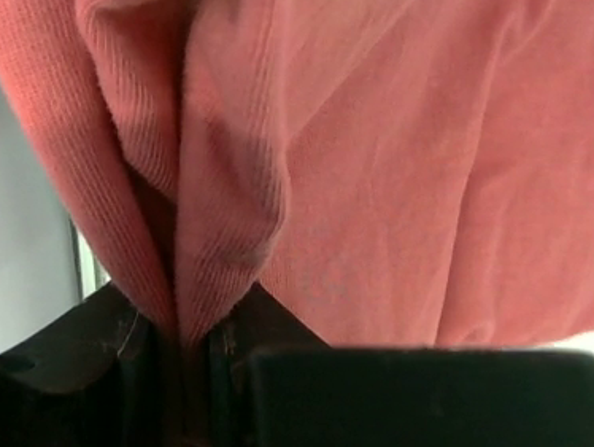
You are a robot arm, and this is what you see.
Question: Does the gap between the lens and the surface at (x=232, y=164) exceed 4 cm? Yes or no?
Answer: Yes.

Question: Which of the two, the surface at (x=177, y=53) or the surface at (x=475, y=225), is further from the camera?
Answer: surface at (x=475, y=225)

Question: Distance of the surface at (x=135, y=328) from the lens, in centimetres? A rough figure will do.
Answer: 9

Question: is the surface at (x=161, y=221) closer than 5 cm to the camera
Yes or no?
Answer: No.

